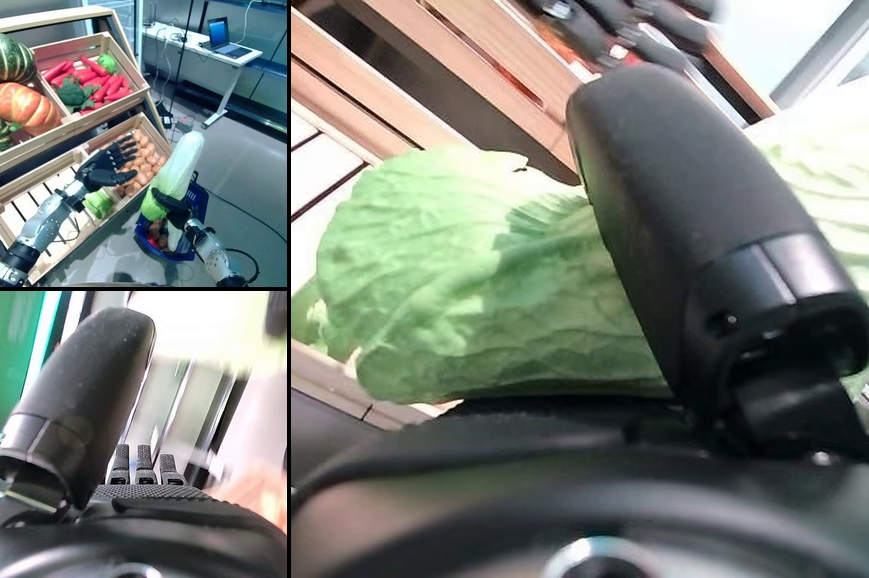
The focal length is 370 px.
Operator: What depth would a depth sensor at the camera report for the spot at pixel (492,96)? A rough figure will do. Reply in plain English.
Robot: It's 31cm away.
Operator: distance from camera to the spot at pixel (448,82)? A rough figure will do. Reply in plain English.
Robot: Its depth is about 32cm.
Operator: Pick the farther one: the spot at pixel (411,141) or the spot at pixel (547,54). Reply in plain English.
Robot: I'd go with the spot at pixel (411,141).
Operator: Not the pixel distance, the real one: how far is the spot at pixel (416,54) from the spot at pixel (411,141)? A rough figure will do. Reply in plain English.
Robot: About 7cm, straight-line.
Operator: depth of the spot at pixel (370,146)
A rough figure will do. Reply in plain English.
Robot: 34cm from the camera.
